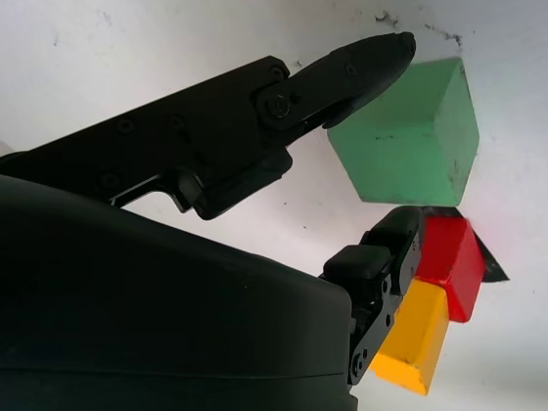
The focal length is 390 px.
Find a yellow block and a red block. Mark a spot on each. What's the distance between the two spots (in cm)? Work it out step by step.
Yellow block: at (405, 360), depth ≈ 19.7 cm
Red block: at (451, 264), depth ≈ 22.3 cm
Gap in the image plane ≈ 5.5 cm
Depth gap = 22.3 - 19.7 = 2.6 cm
Total distance = sqrt(gap in the image plane^2 + depth gap^2) = sqrt(5.5^2 + 2.6^2) = 6.1 cm
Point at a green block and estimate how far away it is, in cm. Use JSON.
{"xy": [423, 145], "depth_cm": 15.7}
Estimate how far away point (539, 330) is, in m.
0.305
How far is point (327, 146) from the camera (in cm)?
26.5
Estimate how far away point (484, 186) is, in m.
0.226
